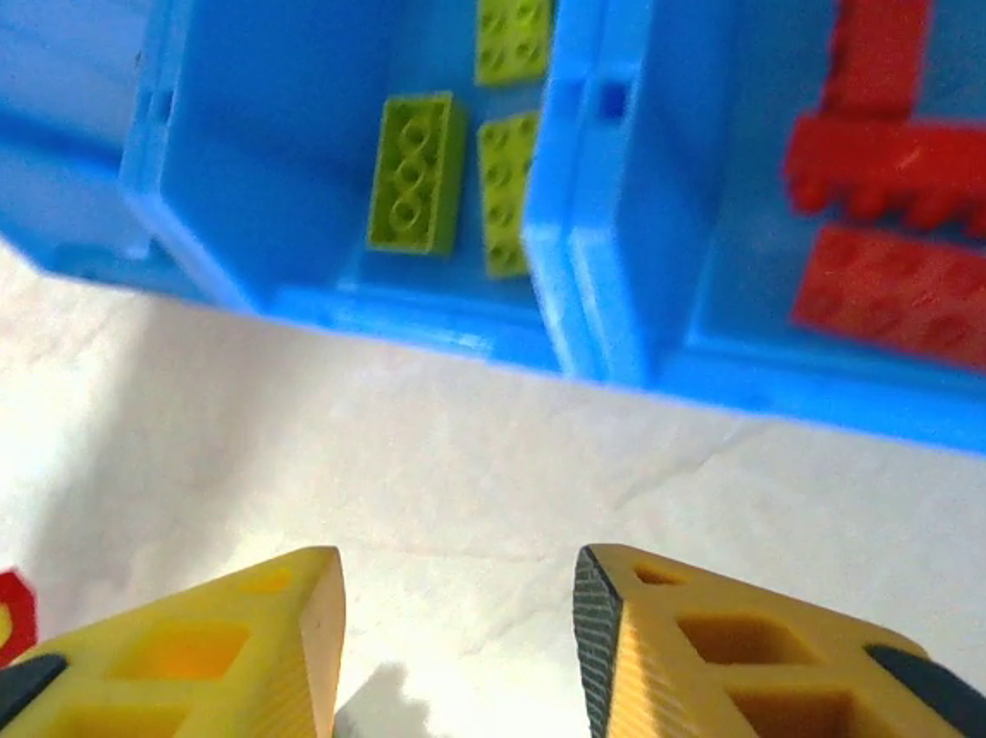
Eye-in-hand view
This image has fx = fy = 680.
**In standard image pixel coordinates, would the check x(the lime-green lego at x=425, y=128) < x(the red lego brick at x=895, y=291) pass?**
Yes

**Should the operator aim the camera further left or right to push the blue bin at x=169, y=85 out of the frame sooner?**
Right

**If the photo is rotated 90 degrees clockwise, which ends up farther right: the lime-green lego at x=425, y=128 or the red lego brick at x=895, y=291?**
The lime-green lego

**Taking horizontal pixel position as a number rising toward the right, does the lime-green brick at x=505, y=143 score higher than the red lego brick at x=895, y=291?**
No

